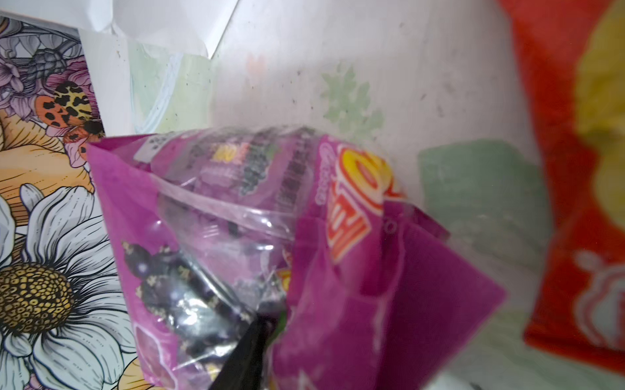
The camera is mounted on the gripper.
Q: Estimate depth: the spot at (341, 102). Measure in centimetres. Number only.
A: 9.8
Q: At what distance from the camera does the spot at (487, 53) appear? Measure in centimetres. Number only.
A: 6.8
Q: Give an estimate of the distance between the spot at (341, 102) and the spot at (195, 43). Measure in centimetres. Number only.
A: 10.7
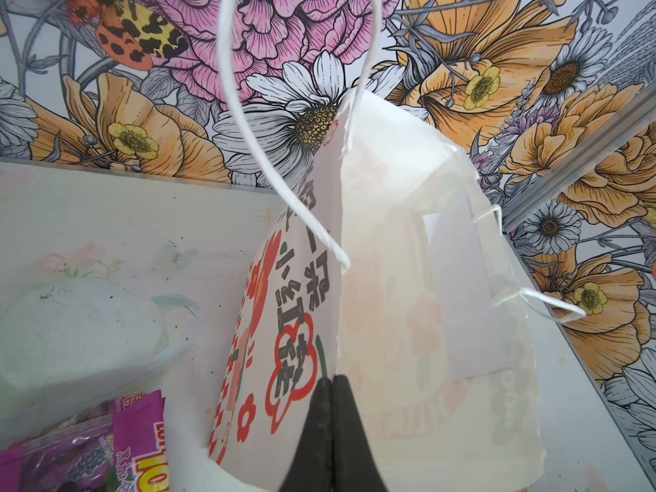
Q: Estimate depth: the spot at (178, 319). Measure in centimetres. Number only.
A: 34.1
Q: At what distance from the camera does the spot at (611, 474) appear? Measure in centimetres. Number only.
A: 42.3
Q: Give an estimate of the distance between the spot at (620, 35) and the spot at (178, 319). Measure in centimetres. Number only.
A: 73.5
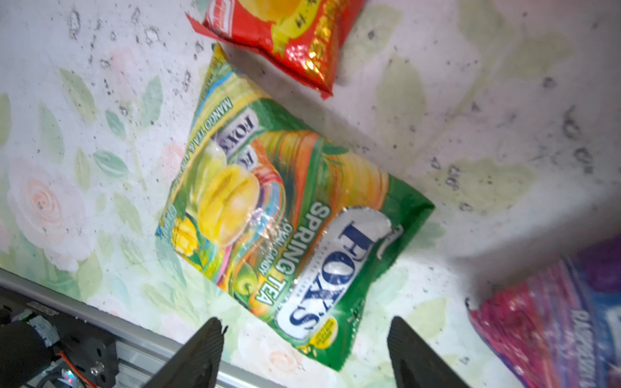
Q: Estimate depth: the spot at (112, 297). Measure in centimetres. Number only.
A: 22.1
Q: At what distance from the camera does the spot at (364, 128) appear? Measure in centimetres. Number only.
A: 12.6
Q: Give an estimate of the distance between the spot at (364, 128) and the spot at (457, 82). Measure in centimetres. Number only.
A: 4.8
